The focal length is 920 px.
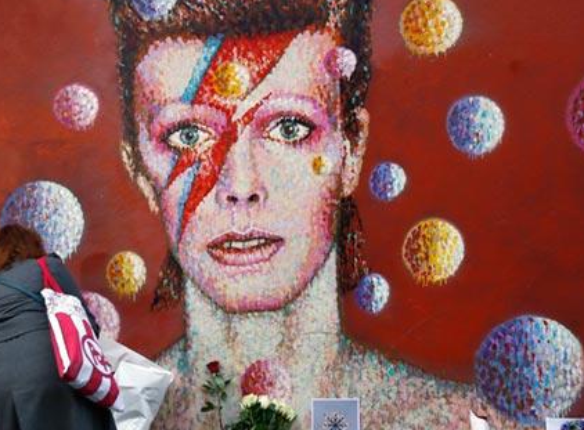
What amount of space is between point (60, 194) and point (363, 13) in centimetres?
206

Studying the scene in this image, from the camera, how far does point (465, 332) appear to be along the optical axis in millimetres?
5264

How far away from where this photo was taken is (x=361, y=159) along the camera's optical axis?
536cm

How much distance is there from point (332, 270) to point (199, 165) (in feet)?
3.24

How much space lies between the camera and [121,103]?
544cm

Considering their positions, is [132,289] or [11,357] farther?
[132,289]

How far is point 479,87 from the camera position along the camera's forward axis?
17.6ft

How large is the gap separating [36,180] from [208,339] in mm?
1379

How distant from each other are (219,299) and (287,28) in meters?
1.62

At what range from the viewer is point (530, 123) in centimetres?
535

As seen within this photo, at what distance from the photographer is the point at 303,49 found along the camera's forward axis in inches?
213

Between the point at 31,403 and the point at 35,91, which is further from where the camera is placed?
the point at 35,91

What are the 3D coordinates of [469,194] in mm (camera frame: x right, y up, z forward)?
(1019, 117, 5331)

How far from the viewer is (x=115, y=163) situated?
5.41 metres

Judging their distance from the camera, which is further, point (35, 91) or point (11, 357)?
point (35, 91)

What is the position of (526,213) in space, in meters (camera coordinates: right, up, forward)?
(1.34, 0.01, 5.31)

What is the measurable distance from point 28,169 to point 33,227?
0.34 m

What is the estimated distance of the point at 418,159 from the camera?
5346mm

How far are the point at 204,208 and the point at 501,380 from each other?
1.97 meters

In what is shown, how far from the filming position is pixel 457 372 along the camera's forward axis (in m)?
5.24

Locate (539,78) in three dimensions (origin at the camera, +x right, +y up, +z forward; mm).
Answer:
(1414, 782, 5372)
